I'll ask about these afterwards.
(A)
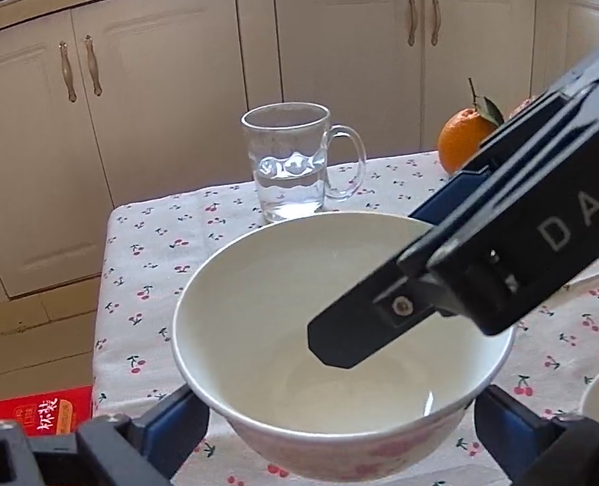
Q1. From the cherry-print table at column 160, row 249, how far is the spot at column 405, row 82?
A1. 977 mm.

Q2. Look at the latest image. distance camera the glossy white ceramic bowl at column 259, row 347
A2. 176 mm.

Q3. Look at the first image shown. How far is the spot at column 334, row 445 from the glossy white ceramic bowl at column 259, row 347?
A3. 71 mm.

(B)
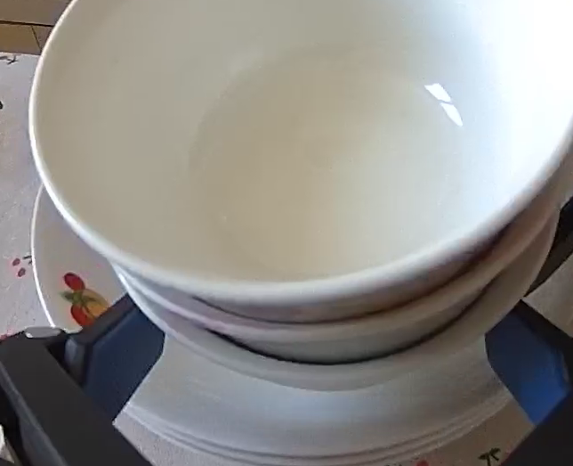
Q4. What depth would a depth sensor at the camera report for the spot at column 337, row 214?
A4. 137 mm.

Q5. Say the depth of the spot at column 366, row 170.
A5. 142 mm.

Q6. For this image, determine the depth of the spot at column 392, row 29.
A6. 149 mm.

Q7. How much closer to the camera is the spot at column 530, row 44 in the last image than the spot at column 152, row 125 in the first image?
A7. 987 mm.

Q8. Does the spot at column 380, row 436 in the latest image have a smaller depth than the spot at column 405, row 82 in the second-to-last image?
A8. Yes.

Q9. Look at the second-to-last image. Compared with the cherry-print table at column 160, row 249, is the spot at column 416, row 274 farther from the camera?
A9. No.

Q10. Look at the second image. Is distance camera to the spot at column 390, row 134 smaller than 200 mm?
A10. Yes.

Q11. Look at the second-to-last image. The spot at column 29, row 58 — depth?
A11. 944 mm.

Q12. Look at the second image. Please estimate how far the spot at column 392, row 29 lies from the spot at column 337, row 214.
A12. 48 mm.

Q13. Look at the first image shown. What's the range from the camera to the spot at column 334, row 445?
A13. 109 mm.

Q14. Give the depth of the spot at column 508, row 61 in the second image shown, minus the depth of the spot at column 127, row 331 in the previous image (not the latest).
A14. -215 mm.

